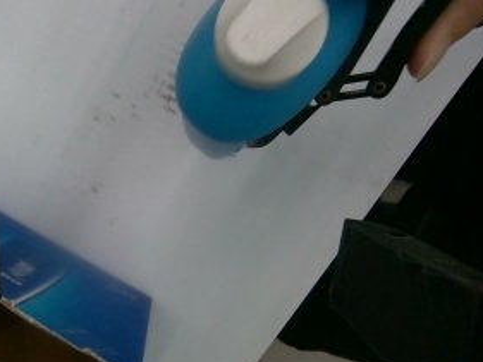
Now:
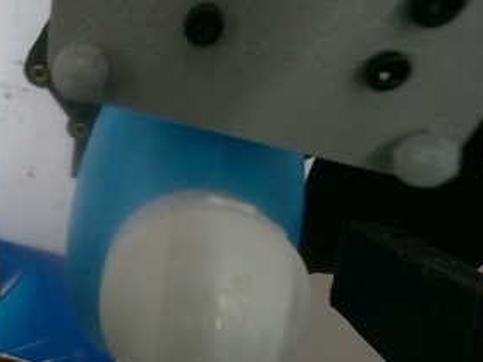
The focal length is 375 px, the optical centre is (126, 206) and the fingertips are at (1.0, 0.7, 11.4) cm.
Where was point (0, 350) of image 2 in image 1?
[50, 327]
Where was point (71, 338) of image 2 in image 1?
[107, 336]
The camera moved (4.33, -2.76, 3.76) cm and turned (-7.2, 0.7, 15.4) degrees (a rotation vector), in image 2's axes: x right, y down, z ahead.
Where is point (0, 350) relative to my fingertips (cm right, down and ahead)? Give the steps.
Match in image 1: (50, 327)
Lens distortion: small
Corrected for the turn = (50, 327) rotated by (7.2, -0.7, -15.4) degrees = (76, 293)
Parallax in x = 76 − 0 = 76 px
Pixels from centre = 76 − 126 = -50 px
Depth = (focal length × move right − pixels from centre × move ahead) ÷ parallax = (375 × 4.33 − (-50) × 3.76) ÷ 76 = (1623.75 − (-188)) ÷ 76 = 1811.75 ÷ 76 = 23.8 cm
Right of the camera ≈ -8.0 cm
Down from the camera ≈ 9.3 cm
From the fingertips = (right, down, depth) − fingertips = (-8.0, 9.3, 23.8) − (1.0, 0.7, 11.4) = (-9.0, 8.6, 12.4) cm
Between the fingers? no
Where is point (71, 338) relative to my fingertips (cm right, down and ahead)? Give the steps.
Match in image 1: (107, 336)
Lens distortion: small
Corrected for the turn = (107, 336) rotated by (7.2, -0.7, -15.4) degrees = (131, 287)
Parallax in x = 131 − 71 = 60 px
Pixels from centre = 131 − 126 = 5 px
Depth = (focal length × move right − pixels from centre × move ahead) ÷ parallax = (375 × 4.33 − 5 × 3.76) ÷ 60 = (1623.75 − 18.8) ÷ 60 = 1604.95 ÷ 60 = 26.7 cm
Right of the camera = (x − centre x) × depth ÷ focal length = (71 − 126) × 26.7 ÷ 375 = -3.9 cm
Down from the camera = (y − centre y) × depth ÷ focal length = (338 − 206) × 26.7 ÷ 375 = 9.4 cm
From the fingertips = (right, down, depth) − fingertips = (-3.9, 9.4, 26.7) − (1.0, 0.7, 11.4) = (-4.9, 8.7, 15.3) cm
Between the fingers? no
